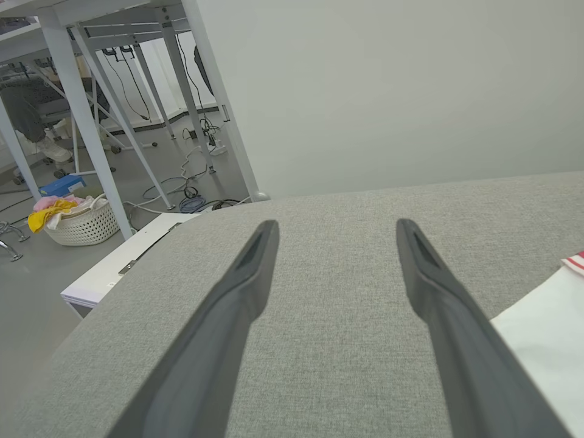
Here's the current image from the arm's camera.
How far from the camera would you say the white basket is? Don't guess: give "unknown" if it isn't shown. 47.0 in
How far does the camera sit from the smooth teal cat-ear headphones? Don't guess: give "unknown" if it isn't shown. unknown
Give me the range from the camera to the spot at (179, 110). 118.1 in
